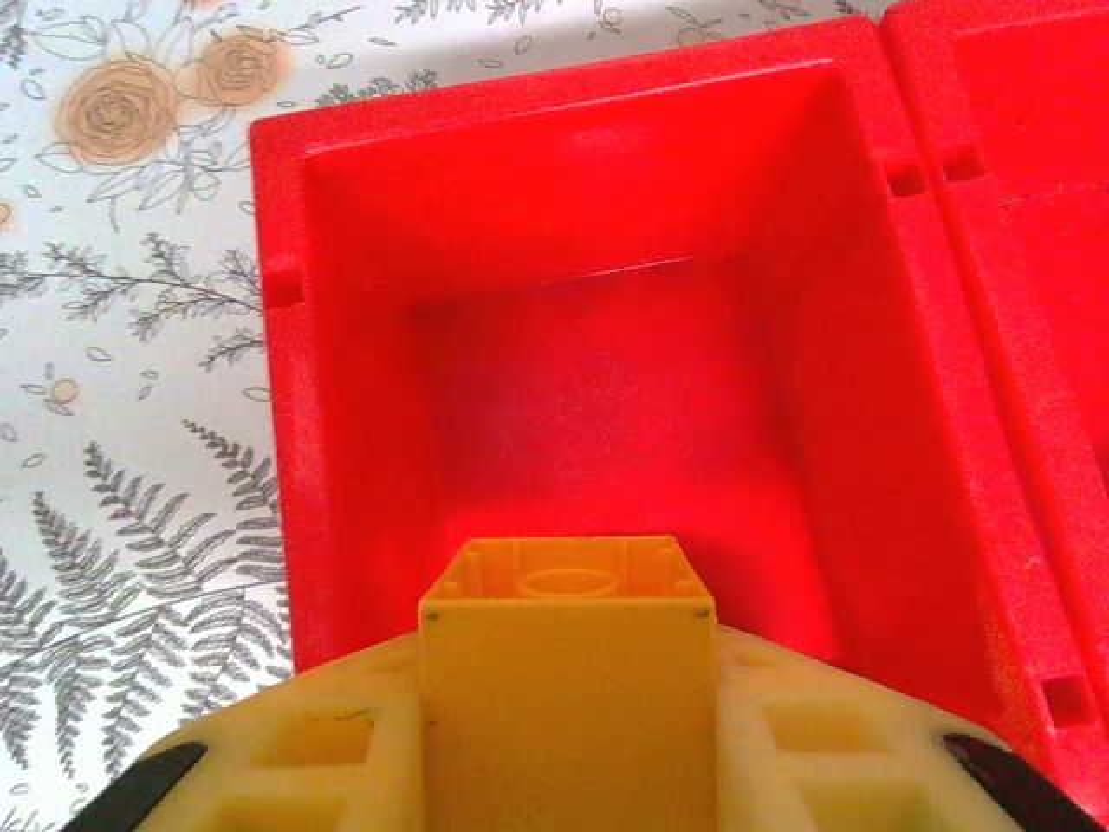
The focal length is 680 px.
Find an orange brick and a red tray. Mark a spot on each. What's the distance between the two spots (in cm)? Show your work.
Orange brick: at (570, 642), depth ≈ 6.9 cm
Red tray: at (279, 347), depth ≈ 11.5 cm
Difference in the image plane ≈ 6.0 cm
Depth difference = 11.5 − 6.9 = 4.6 cm
Distance = √(difference in the image plane² + depth difference²) = √(6.0² + 4.6²) = 7.6 cm
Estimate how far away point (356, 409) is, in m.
0.13
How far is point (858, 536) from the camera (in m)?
0.15
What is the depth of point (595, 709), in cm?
6.9
